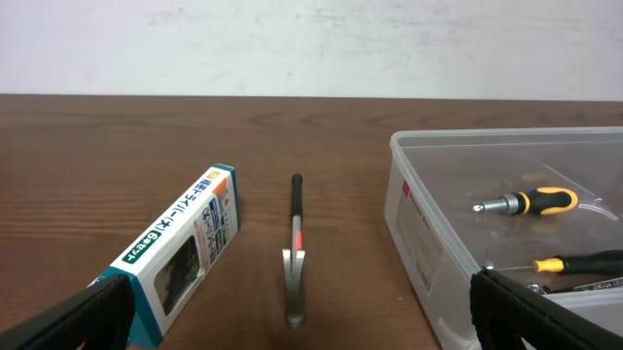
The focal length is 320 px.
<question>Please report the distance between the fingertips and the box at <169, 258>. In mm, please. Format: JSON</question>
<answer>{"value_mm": 159}</answer>
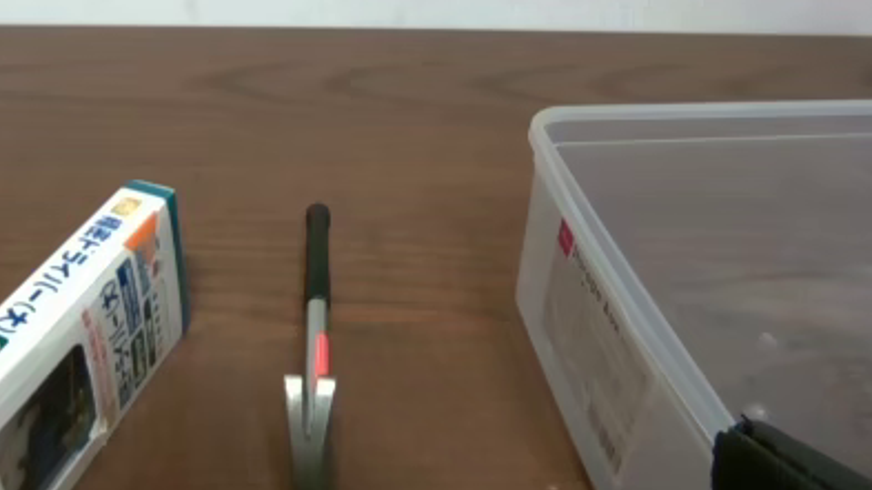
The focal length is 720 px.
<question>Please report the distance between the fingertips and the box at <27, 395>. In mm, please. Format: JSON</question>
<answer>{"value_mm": 160}</answer>
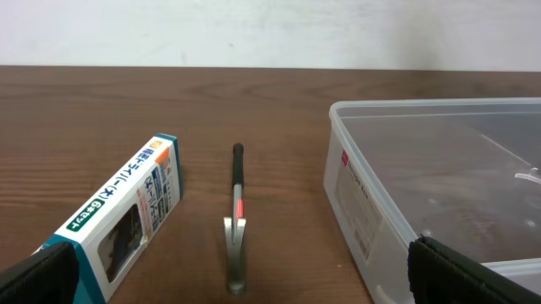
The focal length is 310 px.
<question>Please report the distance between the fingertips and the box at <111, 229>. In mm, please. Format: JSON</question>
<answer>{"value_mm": 159}</answer>
